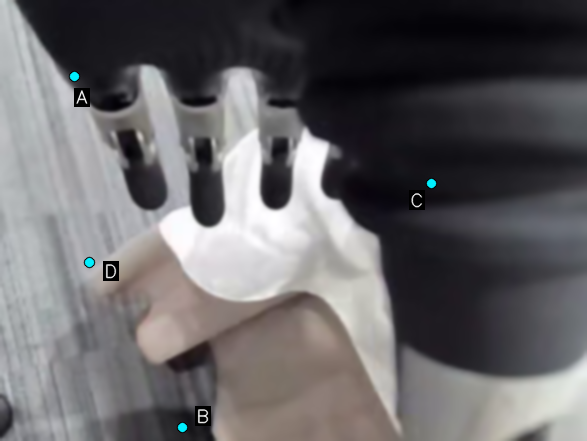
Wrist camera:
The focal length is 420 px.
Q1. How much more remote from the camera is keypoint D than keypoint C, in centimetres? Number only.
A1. 54.9

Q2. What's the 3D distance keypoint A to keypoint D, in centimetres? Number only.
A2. 58.6

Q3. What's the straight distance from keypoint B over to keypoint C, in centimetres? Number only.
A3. 64.4

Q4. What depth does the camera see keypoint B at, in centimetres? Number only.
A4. 59.0

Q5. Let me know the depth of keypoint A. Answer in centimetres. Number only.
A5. 8.7

